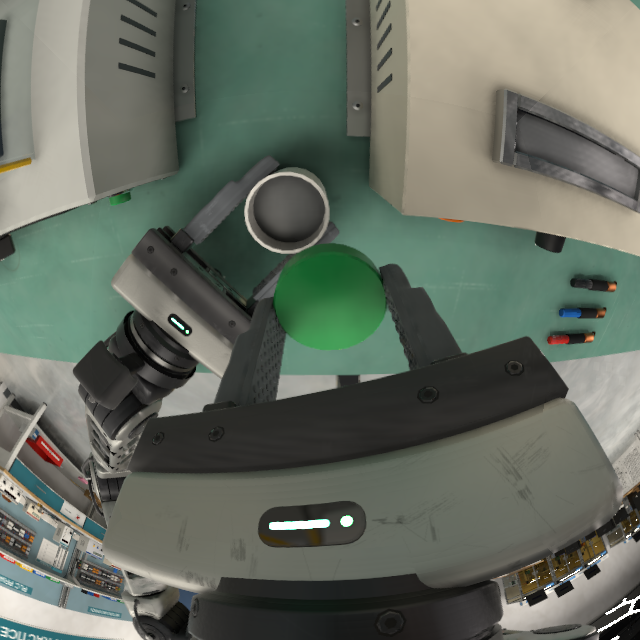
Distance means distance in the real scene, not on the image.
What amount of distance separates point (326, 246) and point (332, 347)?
54 mm

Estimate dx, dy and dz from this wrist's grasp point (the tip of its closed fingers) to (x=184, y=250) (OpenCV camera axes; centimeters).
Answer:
(-9.2, -3.2, 1.7)

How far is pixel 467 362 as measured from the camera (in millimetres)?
60

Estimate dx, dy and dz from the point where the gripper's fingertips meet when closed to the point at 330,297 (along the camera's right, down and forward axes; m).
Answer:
(-0.001, 0.001, -0.014)

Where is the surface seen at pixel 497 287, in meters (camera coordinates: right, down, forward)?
(0.178, -0.033, 0.255)

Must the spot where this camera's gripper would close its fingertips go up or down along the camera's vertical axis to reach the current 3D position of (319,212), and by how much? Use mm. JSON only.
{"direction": "up", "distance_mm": 59}

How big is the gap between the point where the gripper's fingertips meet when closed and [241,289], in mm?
132

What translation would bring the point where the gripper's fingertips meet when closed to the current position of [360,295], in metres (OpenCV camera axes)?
(0.014, 0.000, -0.015)

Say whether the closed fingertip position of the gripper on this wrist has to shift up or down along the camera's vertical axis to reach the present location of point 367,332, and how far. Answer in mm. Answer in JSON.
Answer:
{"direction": "down", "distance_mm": 18}

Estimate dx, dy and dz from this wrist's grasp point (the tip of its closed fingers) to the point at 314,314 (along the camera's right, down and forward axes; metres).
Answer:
(-0.008, 0.009, -0.009)

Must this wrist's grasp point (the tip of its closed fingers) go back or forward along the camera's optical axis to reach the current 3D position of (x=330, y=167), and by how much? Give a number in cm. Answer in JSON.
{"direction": "forward", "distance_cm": 4.8}

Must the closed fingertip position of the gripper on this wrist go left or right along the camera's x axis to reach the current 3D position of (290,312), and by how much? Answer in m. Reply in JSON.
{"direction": "left", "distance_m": 0.020}

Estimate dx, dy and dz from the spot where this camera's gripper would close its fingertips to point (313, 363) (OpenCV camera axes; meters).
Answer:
(-0.012, 0.058, 0.154)

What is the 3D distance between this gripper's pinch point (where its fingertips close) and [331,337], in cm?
2.1

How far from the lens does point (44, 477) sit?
194.0cm

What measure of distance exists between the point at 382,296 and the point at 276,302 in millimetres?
51

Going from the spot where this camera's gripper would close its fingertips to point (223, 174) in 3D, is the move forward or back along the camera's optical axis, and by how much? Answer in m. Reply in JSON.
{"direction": "forward", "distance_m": 0.049}

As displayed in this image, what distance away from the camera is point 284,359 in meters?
0.303

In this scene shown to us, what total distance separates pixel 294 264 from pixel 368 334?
0.053 meters

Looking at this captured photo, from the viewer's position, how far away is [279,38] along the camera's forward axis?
5.57 inches
